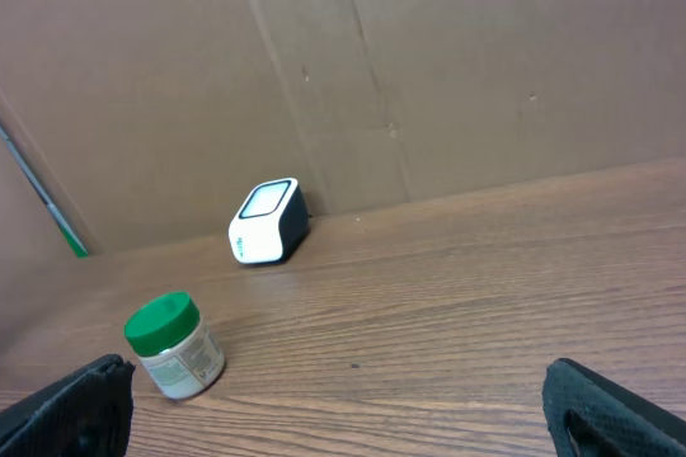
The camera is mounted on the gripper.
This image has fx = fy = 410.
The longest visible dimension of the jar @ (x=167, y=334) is 10.0 centimeters.
